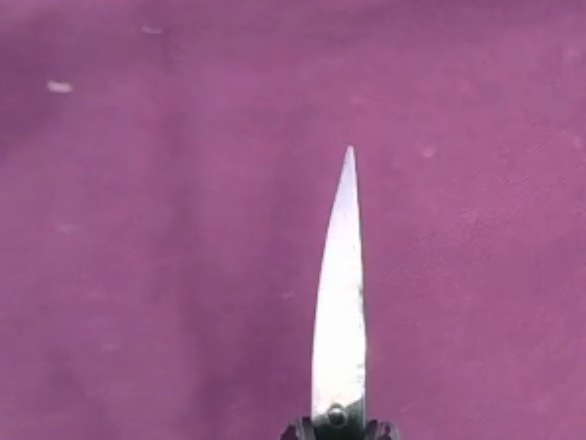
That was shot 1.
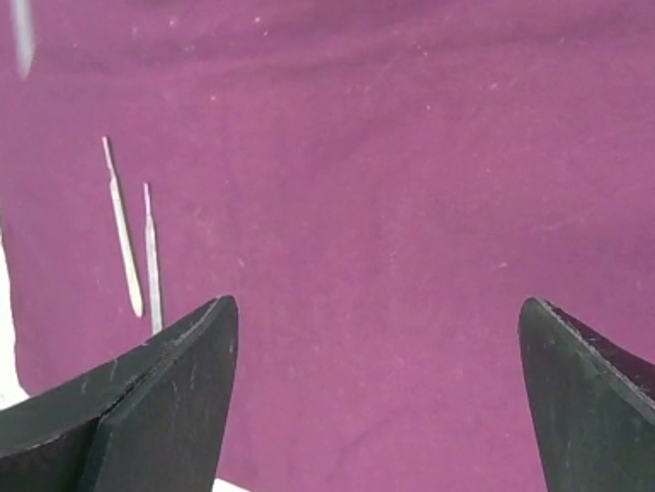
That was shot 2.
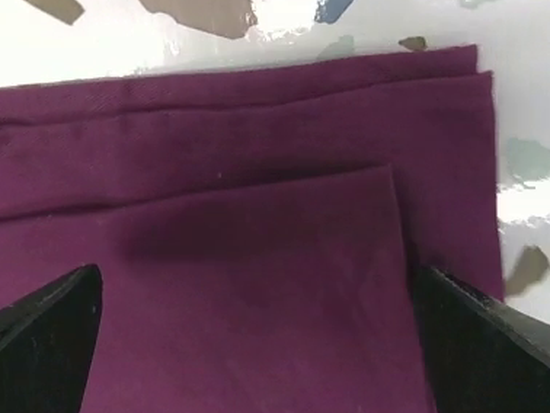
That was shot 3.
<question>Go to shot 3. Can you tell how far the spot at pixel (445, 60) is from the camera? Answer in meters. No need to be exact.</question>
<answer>0.14</answer>
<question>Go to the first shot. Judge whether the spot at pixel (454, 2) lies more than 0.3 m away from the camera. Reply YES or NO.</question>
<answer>NO</answer>
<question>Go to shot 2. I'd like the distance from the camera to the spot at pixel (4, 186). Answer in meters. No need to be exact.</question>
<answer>0.61</answer>
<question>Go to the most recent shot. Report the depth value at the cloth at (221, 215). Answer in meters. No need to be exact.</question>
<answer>0.15</answer>
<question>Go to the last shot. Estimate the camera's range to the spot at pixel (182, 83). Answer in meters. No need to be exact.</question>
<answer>0.15</answer>
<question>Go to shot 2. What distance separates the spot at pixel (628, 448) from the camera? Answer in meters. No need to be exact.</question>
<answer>0.08</answer>
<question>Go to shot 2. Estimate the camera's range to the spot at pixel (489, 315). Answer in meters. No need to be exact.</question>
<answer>0.34</answer>
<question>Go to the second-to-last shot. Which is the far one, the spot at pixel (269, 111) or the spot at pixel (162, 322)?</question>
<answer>spot at pixel (162, 322)</answer>
